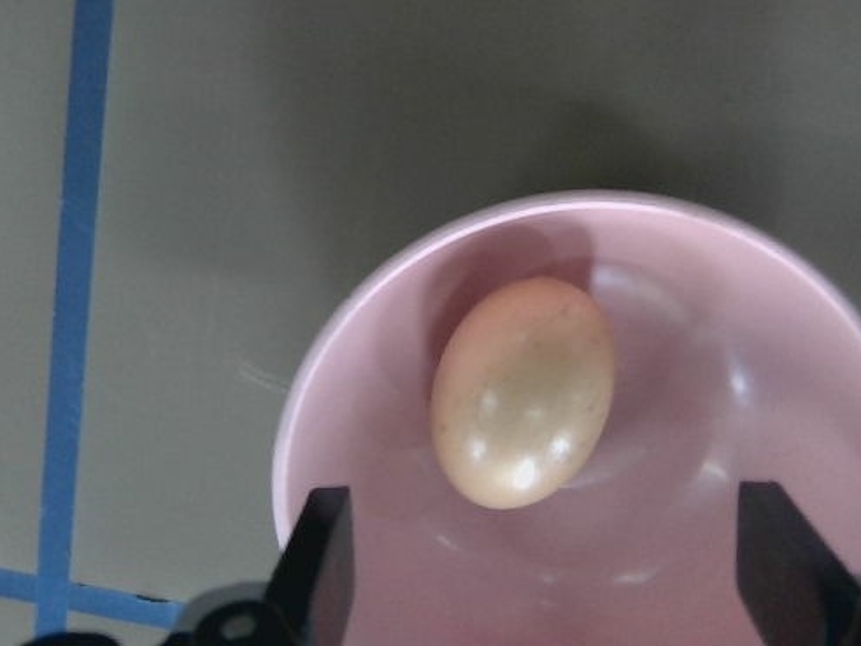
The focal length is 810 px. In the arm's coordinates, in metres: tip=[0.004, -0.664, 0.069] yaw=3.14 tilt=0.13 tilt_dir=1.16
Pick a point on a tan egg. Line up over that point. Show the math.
Tan egg: pixel (523, 394)
Going straight down, the gripper lands at: (538, 450)
Error right in the picture ~ -0.003 m
Error up in the picture ~ 0.012 m
Picture right, in the arm's axes = (cos(yaw), sin(yaw)) = (cos(3.14), sin(3.14)) = (-1.000, 0.002)
Picture up, in the arm's axes = (-sin(yaw), cos(yaw)) = (-0.002, -1.000)
Move = error right * picture right + error up * picture up = -0.003 * (-1.000, 0.002) + 0.012 * (-0.002, -1.000) = (0.003, -0.012) m
Target = tip + move = (0.004, -0.664) + (0.003, -0.012) = (0.007, -0.676) m
Length of the move = sqrt(0.003**2 + (-0.012)**2) = 0.012 m
Lined up already (within 0.02 m)? 0.012 < 0.02, so yes
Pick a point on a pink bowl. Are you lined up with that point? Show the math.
Pink bowl: pixel (789, 367)
Going straight down, the gripper lands at: (538, 450)
Error right in the picture ~ 0.059 m
Error up in the picture ~ 0.017 m
Picture right, in the arm's axes = (cos(yaw), sin(yaw)) = (cos(3.14), sin(3.14)) = (-1.000, 0.002)
Picture up, in the arm's axes = (-sin(yaw), cos(yaw)) = (-0.002, -1.000)
Move = error right * picture right + error up * picture up = 0.059 * (-1.000, 0.002) + 0.017 * (-0.002, -1.000) = (-0.059, -0.017) m
Target = tip + move = (0.004, -0.664) + (-0.059, -0.017) = (-0.055, -0.681) m
Length of the move = sqrt((-0.059)**2 + (-0.017)**2) = 0.061 m
Lined up (within 0.02 m)? 0.061 >= 0.02, so no
